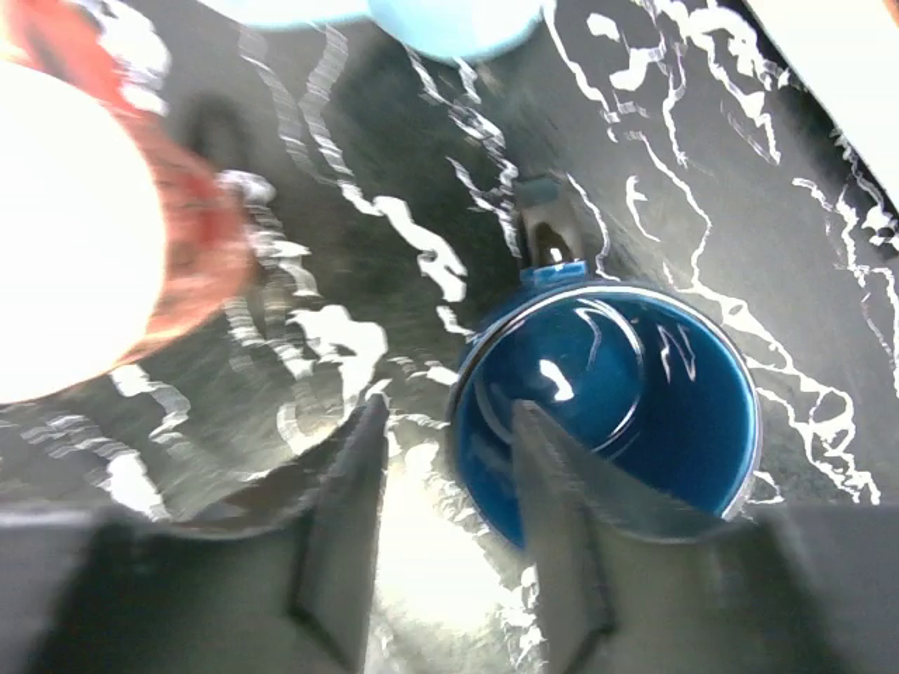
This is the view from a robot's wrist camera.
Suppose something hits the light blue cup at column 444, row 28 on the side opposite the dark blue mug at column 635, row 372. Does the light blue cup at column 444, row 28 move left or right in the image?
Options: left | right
right
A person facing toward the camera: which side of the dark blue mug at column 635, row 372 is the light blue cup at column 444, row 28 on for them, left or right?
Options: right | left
right
